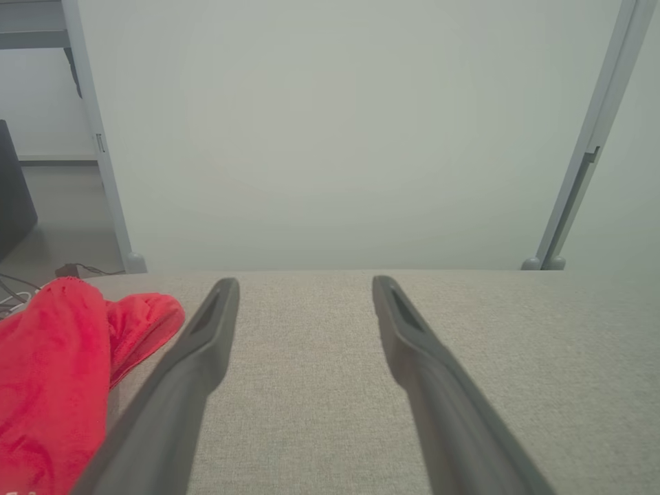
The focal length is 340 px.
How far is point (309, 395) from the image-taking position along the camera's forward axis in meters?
0.28

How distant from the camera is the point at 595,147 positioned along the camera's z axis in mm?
721

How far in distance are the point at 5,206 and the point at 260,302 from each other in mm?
1439

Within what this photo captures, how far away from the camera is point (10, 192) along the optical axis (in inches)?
49.54

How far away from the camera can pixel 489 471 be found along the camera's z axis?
55 millimetres

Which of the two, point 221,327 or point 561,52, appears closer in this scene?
point 221,327

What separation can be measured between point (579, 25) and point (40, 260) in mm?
1822

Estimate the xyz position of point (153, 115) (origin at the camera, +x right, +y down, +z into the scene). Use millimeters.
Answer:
(-334, -251, 614)

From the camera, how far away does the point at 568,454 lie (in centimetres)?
24.8

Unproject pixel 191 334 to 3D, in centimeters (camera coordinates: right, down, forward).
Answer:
(-3.5, 2.2, 8.4)

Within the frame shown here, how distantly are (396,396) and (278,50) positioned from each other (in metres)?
0.57

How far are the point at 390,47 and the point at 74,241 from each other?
1529mm

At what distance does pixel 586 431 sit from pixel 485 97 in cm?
58.4

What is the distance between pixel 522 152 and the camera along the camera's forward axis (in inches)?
27.91

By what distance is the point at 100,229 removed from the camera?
5.053 ft

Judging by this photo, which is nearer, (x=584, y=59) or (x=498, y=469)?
(x=498, y=469)

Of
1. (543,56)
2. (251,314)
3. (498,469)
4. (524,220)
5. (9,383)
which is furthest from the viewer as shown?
(524,220)

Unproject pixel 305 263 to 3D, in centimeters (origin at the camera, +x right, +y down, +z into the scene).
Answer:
(-5.8, 3.8, 78.7)

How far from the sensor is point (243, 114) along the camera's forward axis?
626mm

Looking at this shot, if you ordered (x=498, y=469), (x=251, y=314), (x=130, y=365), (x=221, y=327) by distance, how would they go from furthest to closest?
1. (x=251, y=314)
2. (x=130, y=365)
3. (x=221, y=327)
4. (x=498, y=469)

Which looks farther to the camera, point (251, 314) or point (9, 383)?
point (251, 314)

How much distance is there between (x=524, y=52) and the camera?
62.1 cm

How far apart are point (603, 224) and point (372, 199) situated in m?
0.56
